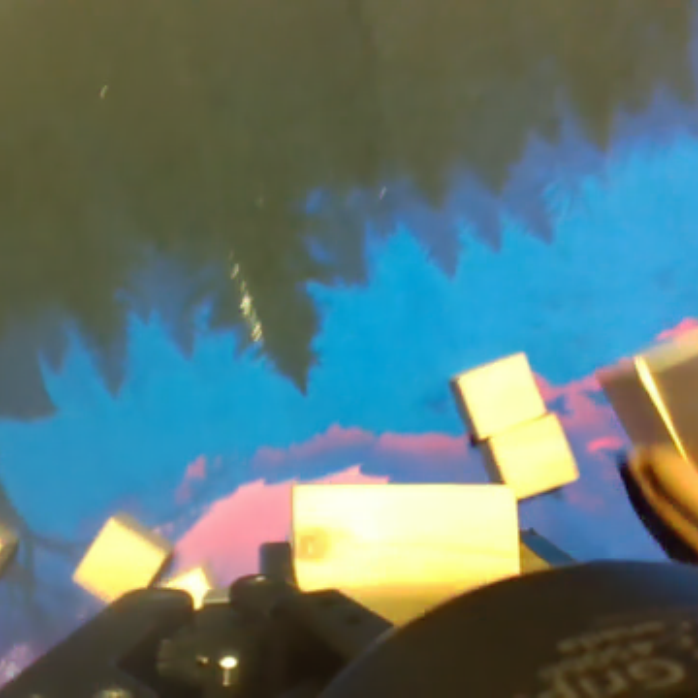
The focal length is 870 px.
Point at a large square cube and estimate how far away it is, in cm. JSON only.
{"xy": [499, 398], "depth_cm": 38.7}
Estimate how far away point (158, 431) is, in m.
0.418
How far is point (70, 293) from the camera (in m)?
0.426
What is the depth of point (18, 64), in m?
0.436
